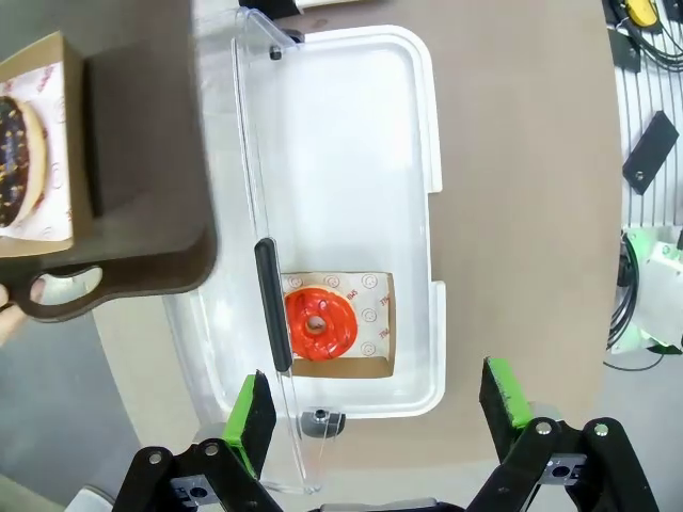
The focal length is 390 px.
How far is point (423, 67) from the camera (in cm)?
35.5
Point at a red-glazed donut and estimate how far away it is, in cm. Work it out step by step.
Pixel: (321, 344)
Edges: (316, 287), (329, 359)
Size in the image = √((329 - 316)² + (359 - 287)²) = 73 px
True size ≈ 8.6 cm
Depth = focal length · true size / size in the image = 390 · 8.6 / 73 = 45.9 cm
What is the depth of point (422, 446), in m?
0.507
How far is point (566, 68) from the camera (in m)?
0.357
